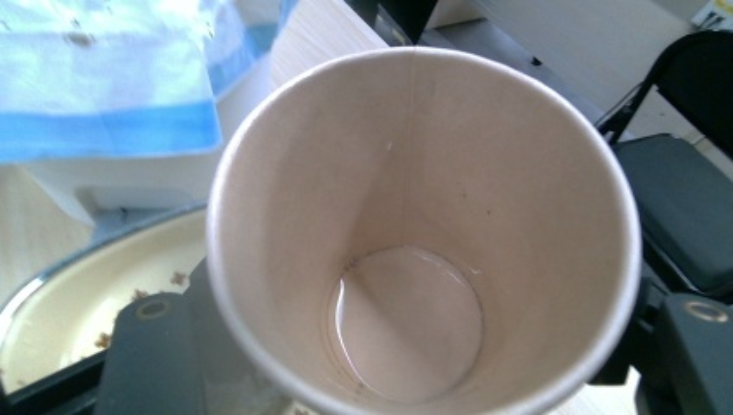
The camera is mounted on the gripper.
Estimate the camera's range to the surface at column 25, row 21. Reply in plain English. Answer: The depth is 0.128 metres.
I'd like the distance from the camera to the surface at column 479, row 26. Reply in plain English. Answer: Roughly 2.014 metres.
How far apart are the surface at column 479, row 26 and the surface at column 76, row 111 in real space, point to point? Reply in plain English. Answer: Somewhere around 2.219 metres.
